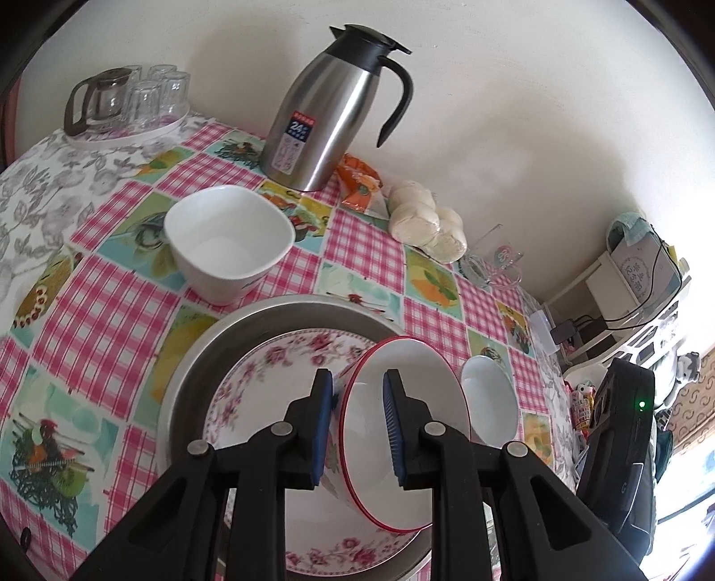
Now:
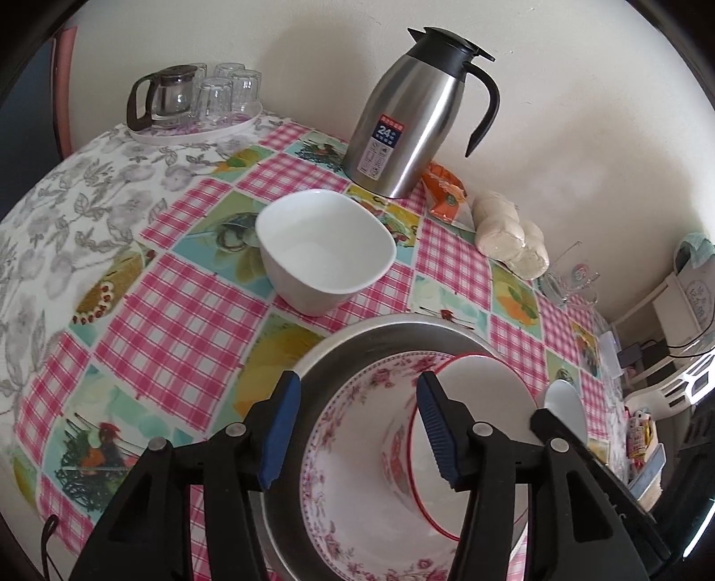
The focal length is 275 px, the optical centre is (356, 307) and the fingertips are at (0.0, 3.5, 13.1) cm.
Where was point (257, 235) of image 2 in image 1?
[165, 232]
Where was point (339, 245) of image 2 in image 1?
[245, 237]
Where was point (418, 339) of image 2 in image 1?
[312, 319]
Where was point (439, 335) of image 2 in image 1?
[334, 314]
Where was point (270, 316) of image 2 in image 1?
[181, 307]
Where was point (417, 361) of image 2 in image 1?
[311, 339]
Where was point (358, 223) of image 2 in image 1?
[260, 215]
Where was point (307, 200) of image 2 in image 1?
[214, 196]
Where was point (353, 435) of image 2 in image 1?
[255, 412]
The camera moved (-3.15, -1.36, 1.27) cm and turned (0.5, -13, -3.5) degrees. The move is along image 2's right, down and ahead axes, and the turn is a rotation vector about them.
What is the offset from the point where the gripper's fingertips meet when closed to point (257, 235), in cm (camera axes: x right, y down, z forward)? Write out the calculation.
Match in image 1: (165, 232)
Lens distortion: too large to triangulate
Depth by eye ≈ 19.0 cm
Right of the camera ≈ -7.3 cm
Down from the camera ≈ -5.4 cm
Offset = (right, down, depth) - fingertips = (-7.3, -5.4, 19.0) - (0.0, 3.5, 13.1) = (-7.3, -8.9, 5.9) cm
Would the fingertips close on that exact spot? no
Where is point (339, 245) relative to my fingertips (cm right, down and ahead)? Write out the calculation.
Match in image 1: (245, 237)
Lens distortion: too large to triangulate
Depth by eye ≈ 27.3 cm
Right of the camera = (x - centre x) * depth / focal length = (339 - 356) * 27.3 / 275 = -1.7 cm
Down from the camera = (y - centre y) * depth / focal length = (245 - 307) * 27.3 / 275 = -6.2 cm
Offset = (right, down, depth) - fingertips = (-1.7, -6.2, 27.3) - (0.0, 3.5, 13.1) = (-1.7, -9.7, 14.2) cm
Would the fingertips close on that exact spot? no
